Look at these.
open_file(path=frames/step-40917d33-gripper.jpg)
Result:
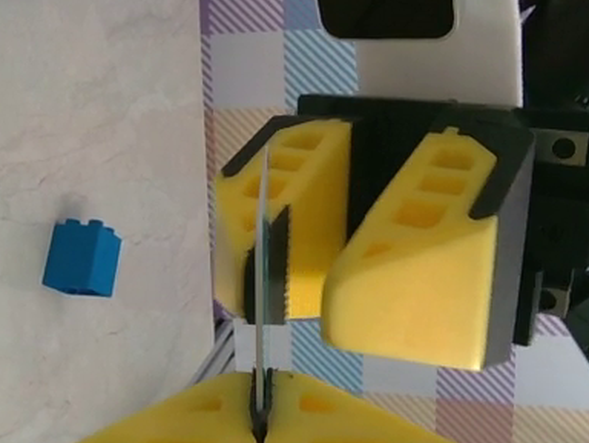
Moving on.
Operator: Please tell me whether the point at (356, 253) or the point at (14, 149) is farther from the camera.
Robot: the point at (14, 149)
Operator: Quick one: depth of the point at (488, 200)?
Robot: 4.9 inches
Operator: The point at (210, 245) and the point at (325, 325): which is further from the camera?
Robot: the point at (210, 245)
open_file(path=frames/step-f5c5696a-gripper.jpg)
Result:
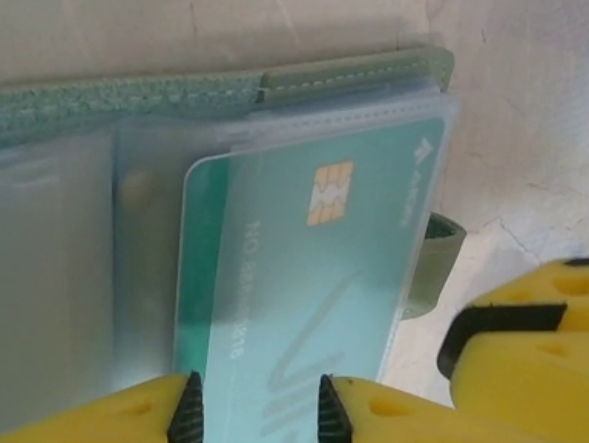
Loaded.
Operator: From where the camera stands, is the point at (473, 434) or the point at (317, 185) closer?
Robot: the point at (473, 434)
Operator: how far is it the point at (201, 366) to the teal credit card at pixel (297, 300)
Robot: 0.8 inches
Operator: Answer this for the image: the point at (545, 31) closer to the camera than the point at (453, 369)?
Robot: no
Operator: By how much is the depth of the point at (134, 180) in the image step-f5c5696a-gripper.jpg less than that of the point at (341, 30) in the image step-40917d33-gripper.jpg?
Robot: 4.0 inches
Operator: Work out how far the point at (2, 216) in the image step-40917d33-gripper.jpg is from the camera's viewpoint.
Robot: 12.4 inches
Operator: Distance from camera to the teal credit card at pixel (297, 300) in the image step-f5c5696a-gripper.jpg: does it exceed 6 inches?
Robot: no
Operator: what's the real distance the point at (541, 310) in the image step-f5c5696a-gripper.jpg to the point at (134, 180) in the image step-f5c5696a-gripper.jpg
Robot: 3.4 inches
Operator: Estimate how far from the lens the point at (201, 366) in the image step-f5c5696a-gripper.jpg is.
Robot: 4.0 inches
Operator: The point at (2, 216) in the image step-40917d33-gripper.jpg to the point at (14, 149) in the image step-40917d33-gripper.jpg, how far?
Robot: 1.5 inches
